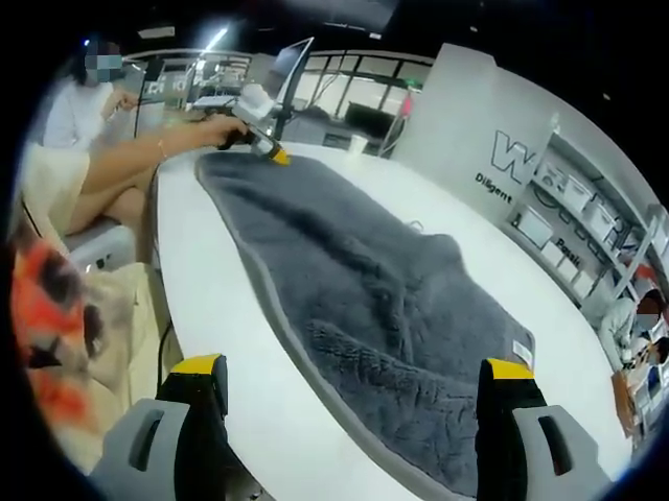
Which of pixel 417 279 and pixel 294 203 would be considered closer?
pixel 417 279

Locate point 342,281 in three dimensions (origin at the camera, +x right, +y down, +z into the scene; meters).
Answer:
(-0.004, 0.022, 0.228)

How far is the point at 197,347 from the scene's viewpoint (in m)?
0.126

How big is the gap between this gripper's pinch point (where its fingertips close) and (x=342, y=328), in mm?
56

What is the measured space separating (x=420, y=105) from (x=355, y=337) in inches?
118.88

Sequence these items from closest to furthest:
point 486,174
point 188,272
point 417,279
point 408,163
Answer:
point 188,272
point 417,279
point 486,174
point 408,163

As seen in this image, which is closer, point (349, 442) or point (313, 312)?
point (349, 442)

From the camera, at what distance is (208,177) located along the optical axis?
0.306m

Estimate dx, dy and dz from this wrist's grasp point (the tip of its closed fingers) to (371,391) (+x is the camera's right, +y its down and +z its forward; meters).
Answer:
(0.007, 0.043, 0.015)

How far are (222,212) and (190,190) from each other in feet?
0.314

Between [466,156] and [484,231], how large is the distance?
2.070 m

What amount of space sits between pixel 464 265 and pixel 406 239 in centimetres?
12.9

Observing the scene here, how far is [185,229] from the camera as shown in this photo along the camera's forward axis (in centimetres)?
20.9

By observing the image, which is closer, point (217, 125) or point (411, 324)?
point (411, 324)

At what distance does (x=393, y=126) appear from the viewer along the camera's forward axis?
237.5cm

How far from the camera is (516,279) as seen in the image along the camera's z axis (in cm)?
46.8

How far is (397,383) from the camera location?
5.89 inches

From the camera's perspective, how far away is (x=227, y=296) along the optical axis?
0.562 ft

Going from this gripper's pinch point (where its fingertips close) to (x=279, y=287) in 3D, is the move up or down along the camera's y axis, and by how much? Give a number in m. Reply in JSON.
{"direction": "up", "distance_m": 0.030}

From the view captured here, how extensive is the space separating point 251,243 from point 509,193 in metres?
2.722

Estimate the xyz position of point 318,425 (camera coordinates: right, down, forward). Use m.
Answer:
(-0.019, 0.112, 0.118)

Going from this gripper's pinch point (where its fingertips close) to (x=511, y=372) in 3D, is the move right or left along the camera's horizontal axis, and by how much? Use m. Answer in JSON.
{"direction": "right", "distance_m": 0.070}

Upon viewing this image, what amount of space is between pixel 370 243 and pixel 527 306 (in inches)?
15.94

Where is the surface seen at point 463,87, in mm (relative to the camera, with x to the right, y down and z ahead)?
(1429, -2116, 1794)

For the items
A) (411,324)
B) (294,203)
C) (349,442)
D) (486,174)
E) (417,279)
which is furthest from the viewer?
(486,174)

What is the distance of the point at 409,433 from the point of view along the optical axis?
0.397 feet

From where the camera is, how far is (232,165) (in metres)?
0.369
